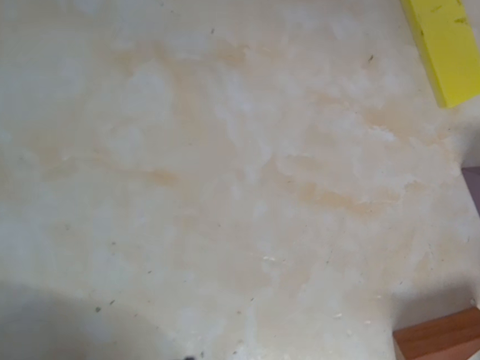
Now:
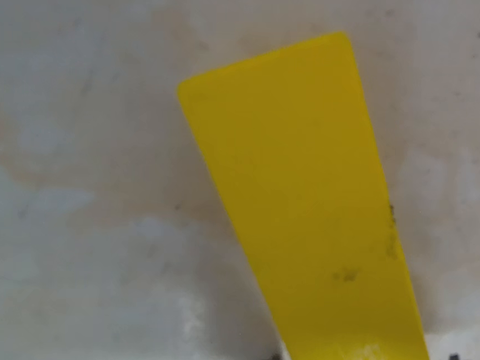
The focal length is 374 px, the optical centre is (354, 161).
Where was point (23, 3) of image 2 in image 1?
out of view
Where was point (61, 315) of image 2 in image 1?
out of view
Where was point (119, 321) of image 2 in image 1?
out of view
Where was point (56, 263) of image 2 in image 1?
out of view
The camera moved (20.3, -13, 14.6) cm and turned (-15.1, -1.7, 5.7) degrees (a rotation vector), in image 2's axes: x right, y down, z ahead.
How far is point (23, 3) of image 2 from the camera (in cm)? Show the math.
Match in image 1: out of view, so can't triangulate
Depth ~ 6.1 cm
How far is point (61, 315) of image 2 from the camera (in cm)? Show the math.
Match in image 1: out of view, so can't triangulate
Depth ~ 7.8 cm
